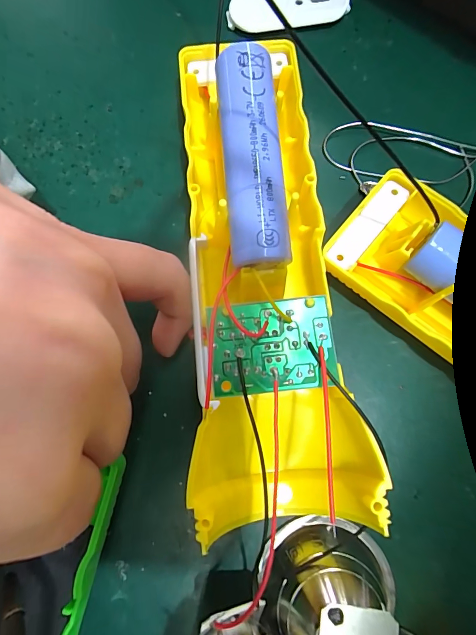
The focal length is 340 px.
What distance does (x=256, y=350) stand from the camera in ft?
0.318

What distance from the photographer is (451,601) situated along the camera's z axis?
11.0cm

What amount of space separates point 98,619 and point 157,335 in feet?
0.301

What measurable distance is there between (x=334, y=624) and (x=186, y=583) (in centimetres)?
4.8

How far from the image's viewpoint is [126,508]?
0.378 feet

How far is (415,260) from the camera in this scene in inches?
4.08

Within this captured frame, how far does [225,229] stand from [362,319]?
0.059 metres

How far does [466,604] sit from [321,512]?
57mm

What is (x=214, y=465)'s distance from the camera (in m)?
0.106

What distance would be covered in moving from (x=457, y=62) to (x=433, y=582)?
0.646 feet

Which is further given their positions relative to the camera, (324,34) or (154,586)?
(324,34)

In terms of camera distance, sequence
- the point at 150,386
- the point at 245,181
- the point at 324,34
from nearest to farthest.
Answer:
the point at 245,181 → the point at 150,386 → the point at 324,34

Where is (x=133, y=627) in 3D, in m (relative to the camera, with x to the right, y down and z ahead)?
(-0.033, 0.098, 0.109)

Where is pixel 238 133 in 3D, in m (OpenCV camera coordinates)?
(0.000, -0.053, 0.099)

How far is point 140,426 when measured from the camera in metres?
0.119

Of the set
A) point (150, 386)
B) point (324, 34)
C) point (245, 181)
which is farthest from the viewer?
point (324, 34)

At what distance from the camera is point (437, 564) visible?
4.43 inches

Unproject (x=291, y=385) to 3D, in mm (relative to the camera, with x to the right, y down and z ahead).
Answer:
(15, 19, 94)

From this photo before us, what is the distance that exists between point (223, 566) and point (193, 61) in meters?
0.178

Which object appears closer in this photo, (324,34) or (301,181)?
(301,181)

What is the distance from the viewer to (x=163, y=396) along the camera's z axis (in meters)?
0.121

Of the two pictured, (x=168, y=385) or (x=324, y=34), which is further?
(x=324, y=34)

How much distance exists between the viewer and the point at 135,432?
118mm
